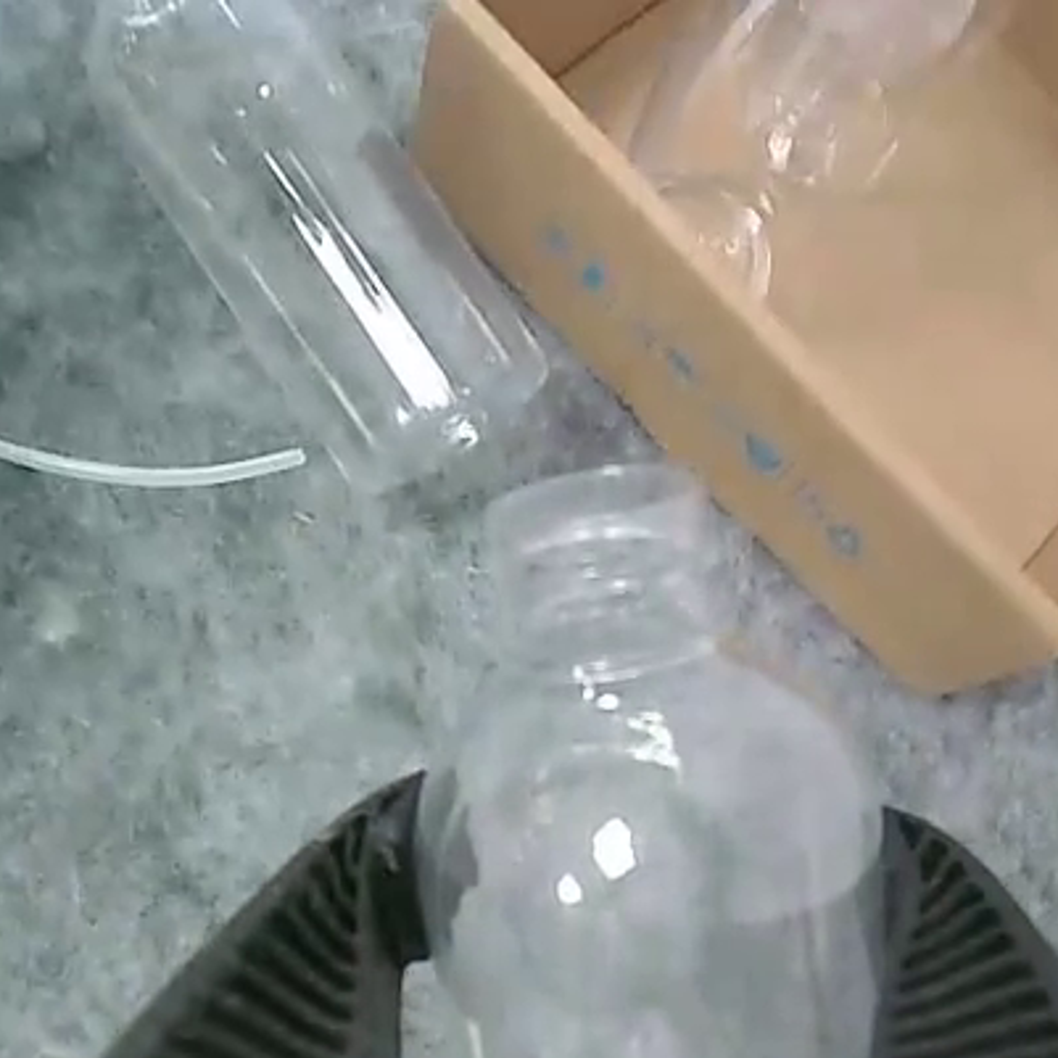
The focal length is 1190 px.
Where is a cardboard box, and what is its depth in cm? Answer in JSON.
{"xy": [1014, 362], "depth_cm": 27.7}
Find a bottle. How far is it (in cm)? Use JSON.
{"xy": [399, 349], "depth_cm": 23.7}
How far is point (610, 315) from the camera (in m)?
0.23
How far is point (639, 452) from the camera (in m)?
0.24
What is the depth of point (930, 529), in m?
0.20
